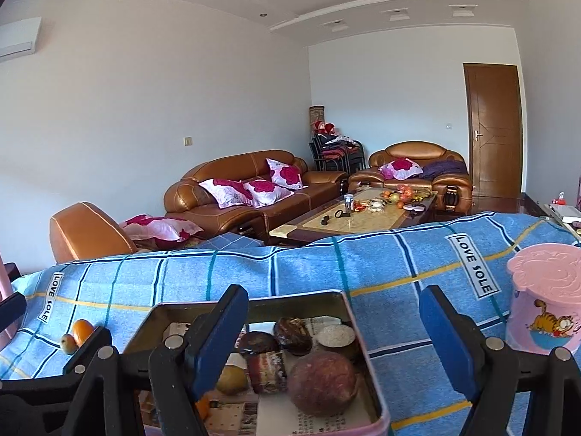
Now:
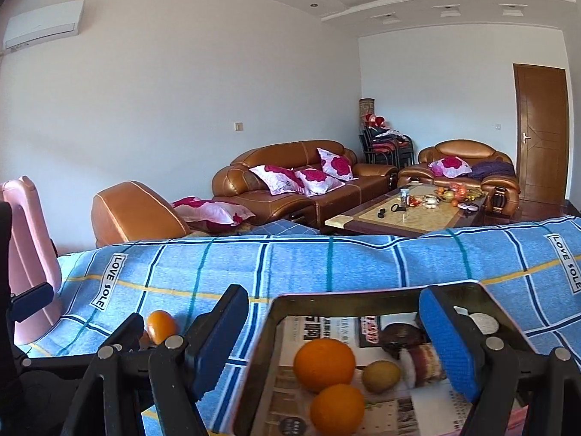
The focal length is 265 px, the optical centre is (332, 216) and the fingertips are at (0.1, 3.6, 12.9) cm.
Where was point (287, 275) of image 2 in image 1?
[176, 287]
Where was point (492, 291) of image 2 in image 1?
[371, 299]
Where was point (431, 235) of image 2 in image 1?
[312, 244]
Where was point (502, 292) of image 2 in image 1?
[384, 300]
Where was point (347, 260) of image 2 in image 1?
[224, 272]
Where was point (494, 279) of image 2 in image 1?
[374, 287]
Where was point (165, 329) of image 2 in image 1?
[84, 336]
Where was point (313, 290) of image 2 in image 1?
[194, 300]
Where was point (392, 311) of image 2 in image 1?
[257, 319]
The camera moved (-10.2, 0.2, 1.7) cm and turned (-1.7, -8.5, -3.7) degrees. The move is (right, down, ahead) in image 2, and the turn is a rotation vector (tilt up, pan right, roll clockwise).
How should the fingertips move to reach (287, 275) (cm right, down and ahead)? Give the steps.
In image 1: (176, 287)
Lens distortion: too large to triangulate
Depth ≈ 28.4 cm
Right of the camera ≈ -5.0 cm
Down from the camera ≈ 6.5 cm
From the fingertips = (right, down, depth) - fingertips = (-5.0, 6.5, 28.4) - (0.1, 3.6, 12.9) = (-5.1, 2.9, 15.5) cm
Between the fingers? no
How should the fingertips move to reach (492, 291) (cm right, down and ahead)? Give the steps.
In image 1: (371, 299)
Lens distortion: too large to triangulate
Depth ≈ 24.7 cm
Right of the camera ≈ 17.9 cm
Down from the camera ≈ 8.3 cm
From the fingertips = (right, down, depth) - fingertips = (17.9, 8.3, 24.7) - (0.1, 3.6, 12.9) = (17.8, 4.7, 11.8) cm
Between the fingers? no
